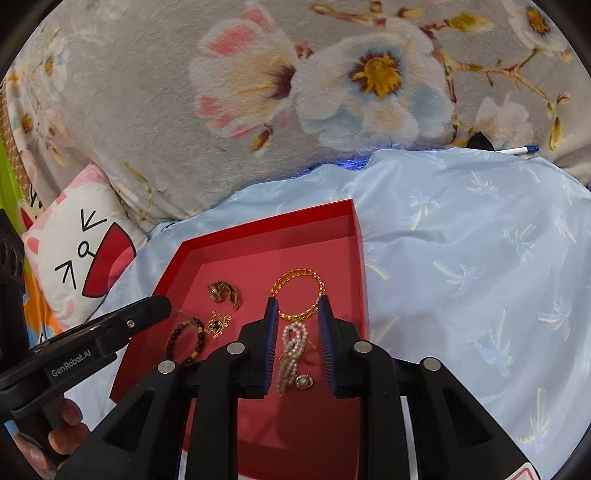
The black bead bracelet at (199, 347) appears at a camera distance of 21 cm.
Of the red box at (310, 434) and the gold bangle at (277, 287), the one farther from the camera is the gold bangle.
